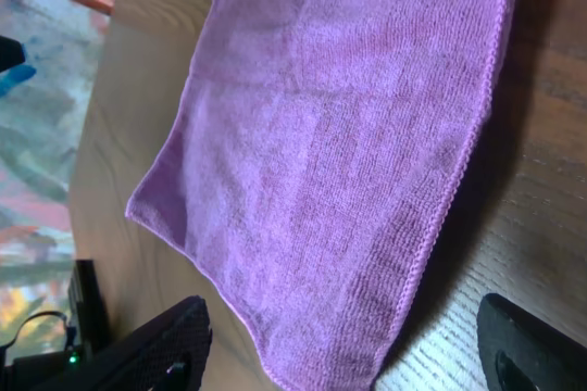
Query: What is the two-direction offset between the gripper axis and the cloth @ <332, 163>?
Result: Left 0.4cm; up 0.6cm.
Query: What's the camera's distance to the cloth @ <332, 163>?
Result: 19.3cm.
